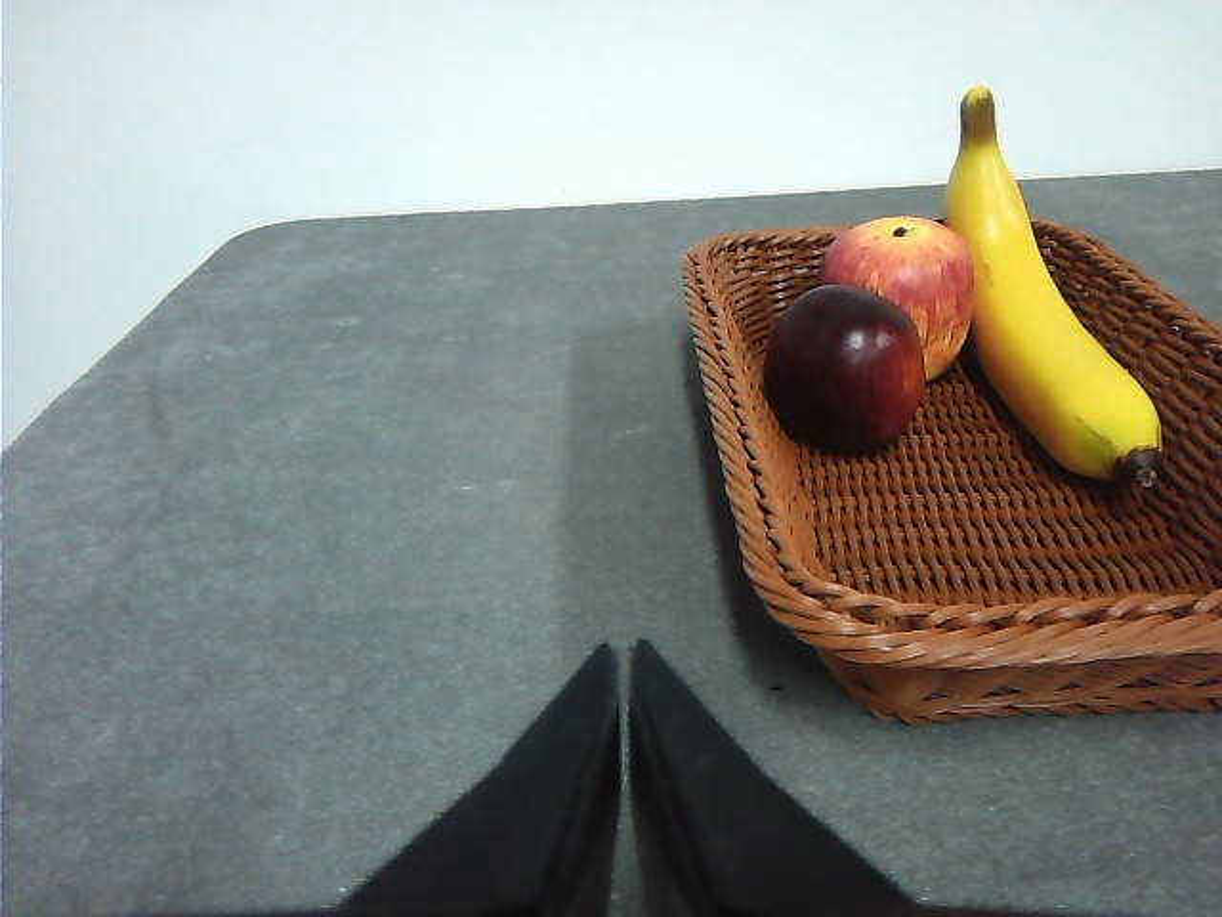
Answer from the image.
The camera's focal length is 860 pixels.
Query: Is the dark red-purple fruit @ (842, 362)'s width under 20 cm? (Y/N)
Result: Y
